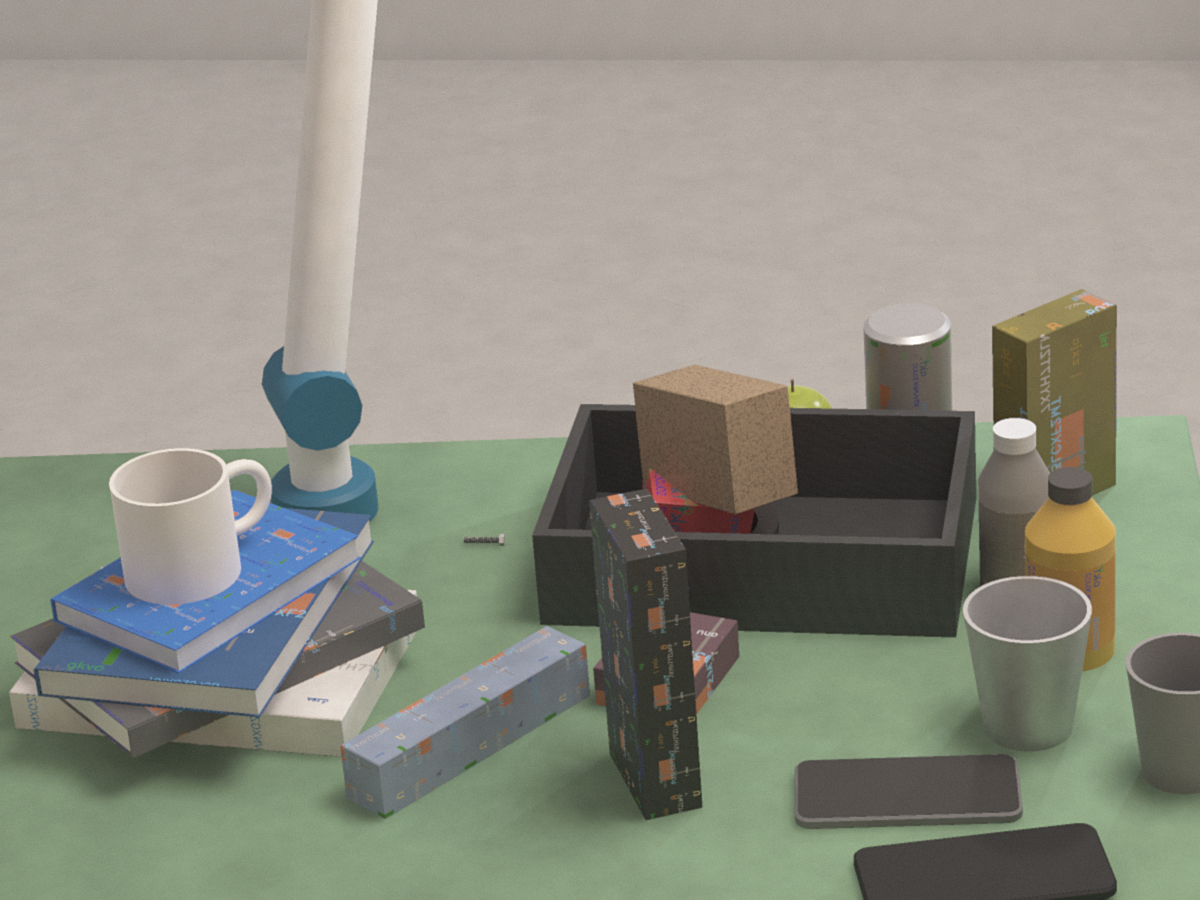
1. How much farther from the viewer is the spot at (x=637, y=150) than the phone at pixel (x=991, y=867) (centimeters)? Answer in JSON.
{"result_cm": 333}
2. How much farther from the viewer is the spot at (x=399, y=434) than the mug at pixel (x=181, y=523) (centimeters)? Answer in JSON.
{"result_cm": 237}
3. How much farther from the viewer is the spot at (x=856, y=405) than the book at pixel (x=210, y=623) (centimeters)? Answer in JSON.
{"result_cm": 235}
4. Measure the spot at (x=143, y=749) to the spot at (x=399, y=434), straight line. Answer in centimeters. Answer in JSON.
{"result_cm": 239}
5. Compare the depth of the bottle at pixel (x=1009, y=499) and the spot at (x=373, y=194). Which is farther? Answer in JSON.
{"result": "spot at (x=373, y=194)"}
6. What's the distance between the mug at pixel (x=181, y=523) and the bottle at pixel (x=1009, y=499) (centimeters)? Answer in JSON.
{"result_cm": 58}
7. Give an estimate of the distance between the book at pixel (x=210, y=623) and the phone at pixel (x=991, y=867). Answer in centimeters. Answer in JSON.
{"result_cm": 55}
